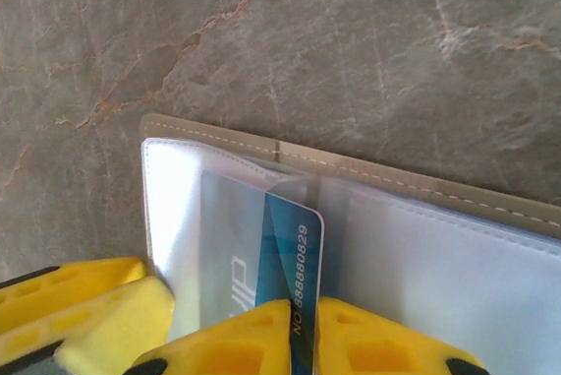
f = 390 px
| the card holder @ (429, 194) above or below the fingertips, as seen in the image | above |
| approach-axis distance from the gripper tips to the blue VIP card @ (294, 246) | 0.6 centimeters |
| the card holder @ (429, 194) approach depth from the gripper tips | 0.8 centimeters |
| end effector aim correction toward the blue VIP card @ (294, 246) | 0.3 centimeters left and 1.7 centimeters up |
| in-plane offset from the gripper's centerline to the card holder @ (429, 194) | 2.8 centimeters right and 3.0 centimeters up |
